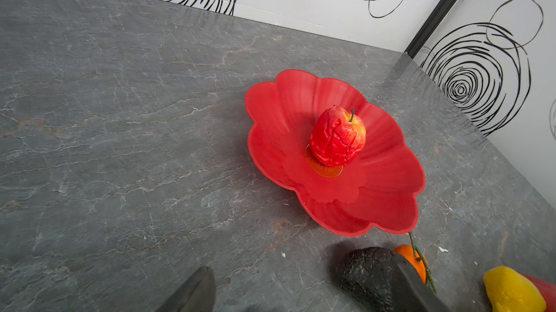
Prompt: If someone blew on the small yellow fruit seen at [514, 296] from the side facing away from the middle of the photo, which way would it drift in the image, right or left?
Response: left

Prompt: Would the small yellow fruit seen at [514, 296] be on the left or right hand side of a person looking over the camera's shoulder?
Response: right

